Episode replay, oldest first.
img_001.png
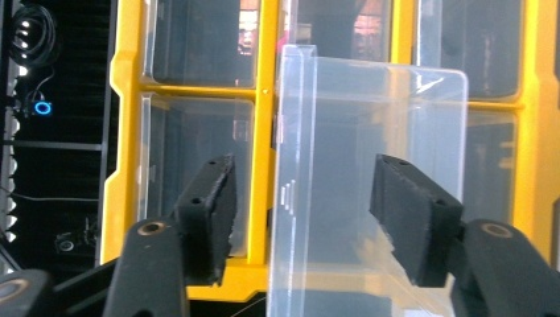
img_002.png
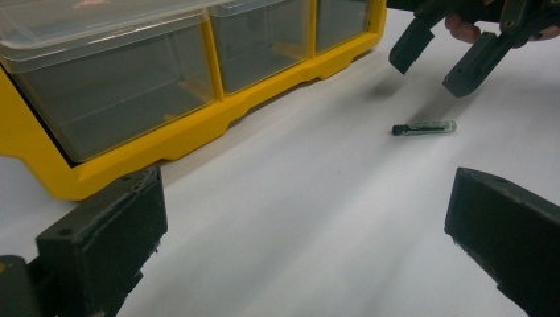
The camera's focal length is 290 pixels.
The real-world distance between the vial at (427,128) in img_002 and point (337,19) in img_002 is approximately 16 cm.
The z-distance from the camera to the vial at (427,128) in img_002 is 24 cm.
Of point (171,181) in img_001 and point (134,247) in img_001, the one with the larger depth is point (171,181) in img_001.
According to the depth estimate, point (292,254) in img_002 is 17 cm from the camera.
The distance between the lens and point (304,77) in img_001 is 11 cm.
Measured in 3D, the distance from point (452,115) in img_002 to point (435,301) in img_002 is 19 cm.
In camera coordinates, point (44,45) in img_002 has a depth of 14 cm.
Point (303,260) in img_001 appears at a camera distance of 11 cm.
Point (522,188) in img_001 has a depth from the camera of 20 cm.
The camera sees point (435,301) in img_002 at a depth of 14 cm.
